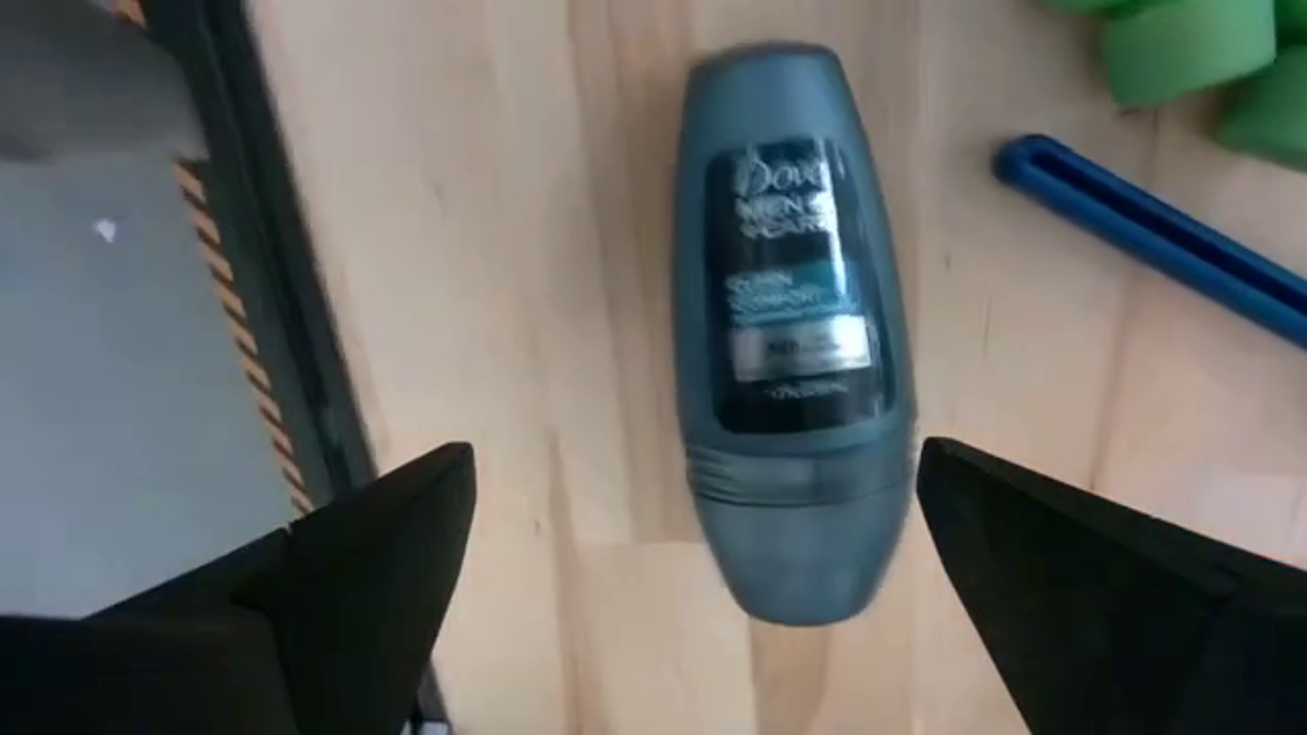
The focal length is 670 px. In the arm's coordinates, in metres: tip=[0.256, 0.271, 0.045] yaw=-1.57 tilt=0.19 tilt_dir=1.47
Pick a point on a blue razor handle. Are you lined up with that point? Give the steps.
Blue razor handle: at (1144, 233)
Spot straight below the gripper: (721, 443)
Offset right in the picture ≈ 0.078 m
Offset up in the picture ≈ 0.036 m
Picture right, in the arm's axes = (cos(yaw), sin(yaw)) = (cos(-1.57), sin(-1.57)) = (0.001, -1.000)
Picture up, in the arm's axes = (-sin(yaw), cos(yaw)) = (1.000, 0.001)
Move = offset right · picture right + offset up · picture up = 0.078 · (0.001, -1.000) + 0.036 · (1.000, 0.001) = (0.036, -0.078) m
Target = tip + move = (0.256, 0.271) + (0.036, -0.078) = (0.292, 0.193) m
Length of the move = √(0.036² + (-0.078)²) = 0.086 m
Lined up (within 0.02 m)? 0.086 ≥ 0.02, so no
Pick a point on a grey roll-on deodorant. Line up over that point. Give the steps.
Grey roll-on deodorant: at (789, 325)
Spot straight below the gripper: (721, 443)
Offset right in the picture ≈ 0.011 m
Offset up in the picture ≈ 0.022 m
Picture right, in the arm's axes = (cos(yaw), sin(yaw)) = (cos(-1.57), sin(-1.57)) = (0.001, -1.000)
Picture up, in the arm's axes = (-sin(yaw), cos(yaw)) = (1.000, 0.001)
Move = offset right · picture right + offset up · picture up = 0.011 · (0.001, -1.000) + 0.022 · (1.000, 0.001) = (0.022, -0.011) m
Target = tip + move = (0.256, 0.271) + (0.022, -0.011) = (0.278, 0.260) m
Length of the move = √(0.022² + (-0.011)²) = 0.025 m
Lined up already (within 0.02 m)? 0.025 ≥ 0.02, so no
